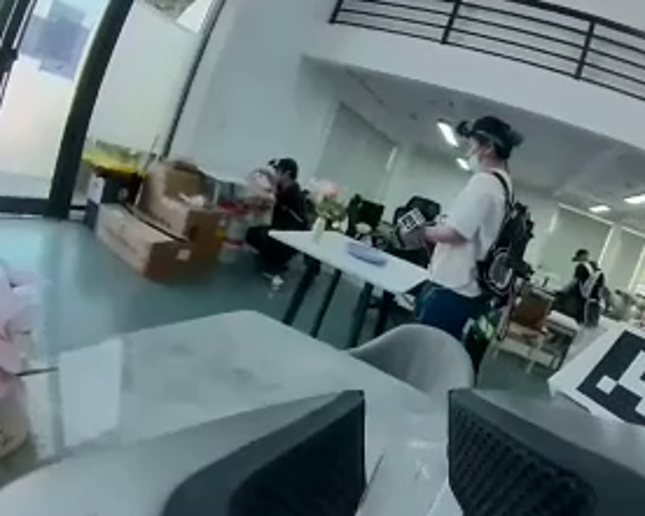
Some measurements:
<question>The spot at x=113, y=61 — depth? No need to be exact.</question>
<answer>260 centimeters</answer>
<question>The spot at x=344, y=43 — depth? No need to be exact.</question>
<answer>375 centimeters</answer>
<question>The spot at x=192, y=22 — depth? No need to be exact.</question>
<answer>295 centimeters</answer>
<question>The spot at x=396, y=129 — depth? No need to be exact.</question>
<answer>590 centimeters</answer>
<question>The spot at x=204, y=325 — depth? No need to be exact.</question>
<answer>74 centimeters</answer>
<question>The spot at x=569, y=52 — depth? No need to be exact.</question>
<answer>265 centimeters</answer>
